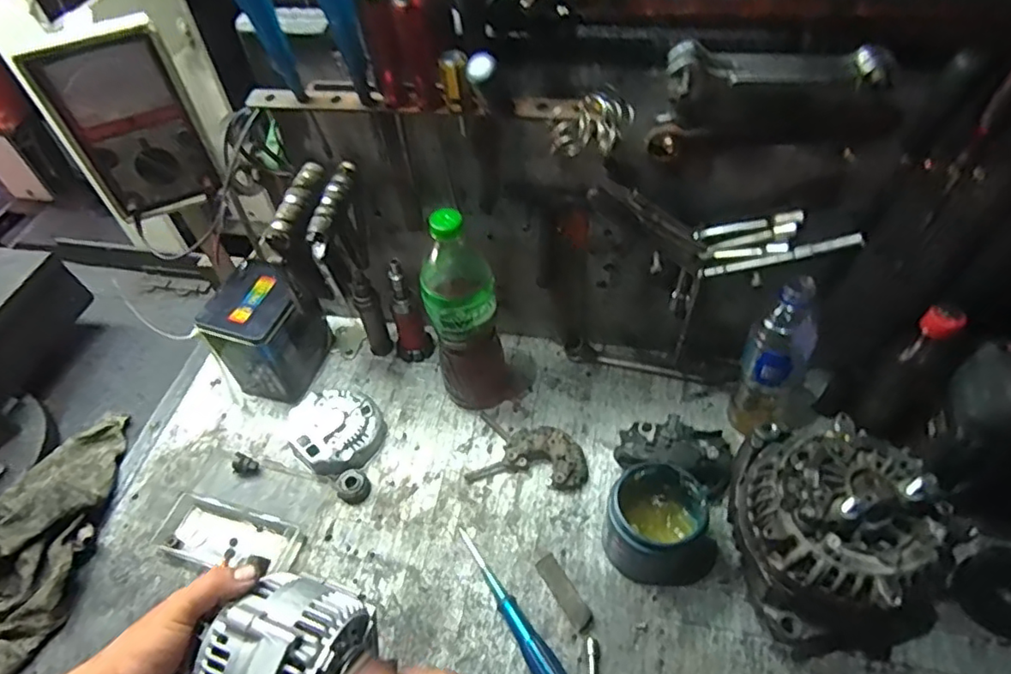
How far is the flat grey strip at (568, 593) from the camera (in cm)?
60.6
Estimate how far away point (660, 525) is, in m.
0.552
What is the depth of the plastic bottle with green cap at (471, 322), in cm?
65.9
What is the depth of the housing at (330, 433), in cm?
73.0
